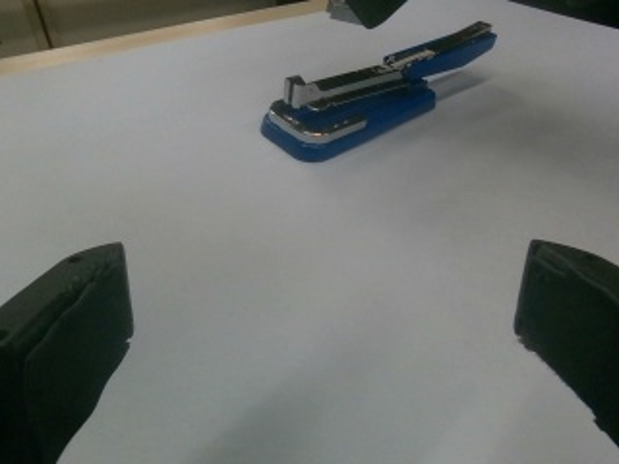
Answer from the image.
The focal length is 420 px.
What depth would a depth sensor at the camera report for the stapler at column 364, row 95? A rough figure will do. 280 mm.
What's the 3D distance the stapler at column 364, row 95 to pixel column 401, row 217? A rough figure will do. 98 mm.
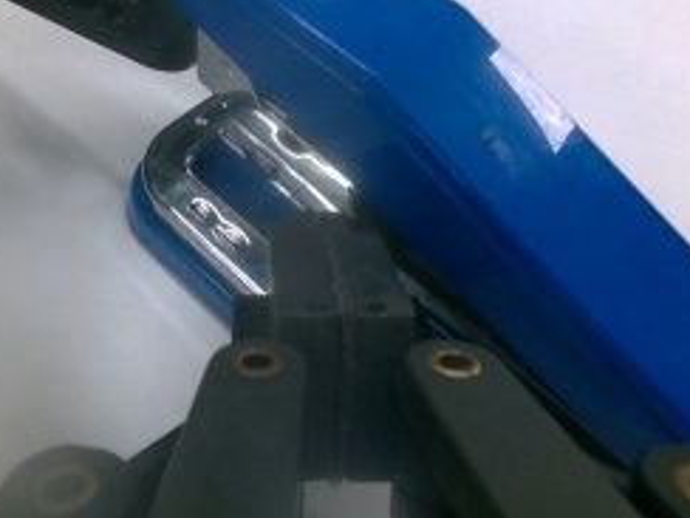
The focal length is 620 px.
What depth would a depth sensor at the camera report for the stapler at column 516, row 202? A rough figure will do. 83 mm.
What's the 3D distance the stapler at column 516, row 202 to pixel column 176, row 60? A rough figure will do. 69 mm.
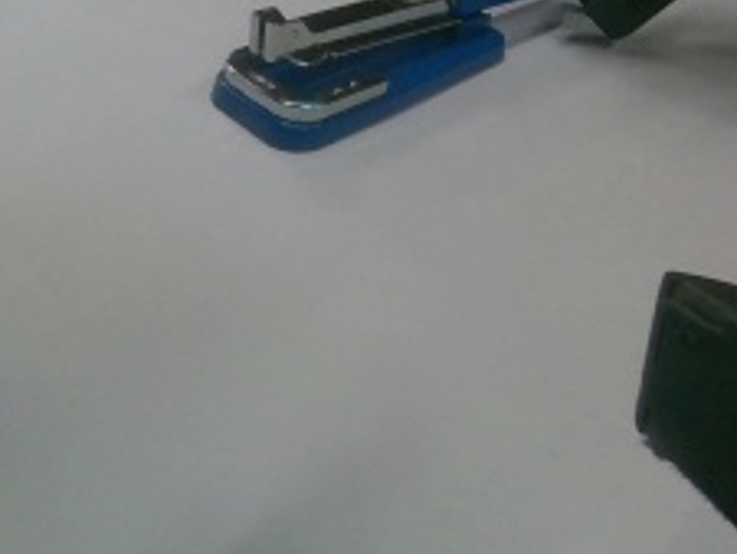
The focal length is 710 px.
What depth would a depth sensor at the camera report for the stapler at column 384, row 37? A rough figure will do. 283 mm.
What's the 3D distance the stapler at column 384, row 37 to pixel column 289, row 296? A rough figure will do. 129 mm.
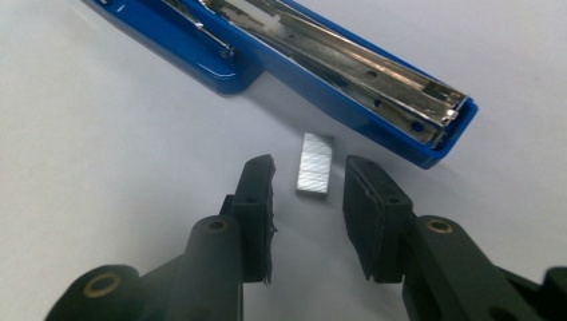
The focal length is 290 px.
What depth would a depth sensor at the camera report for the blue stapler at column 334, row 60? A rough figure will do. 97 mm.
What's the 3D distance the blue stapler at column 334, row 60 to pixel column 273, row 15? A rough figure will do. 31 mm.
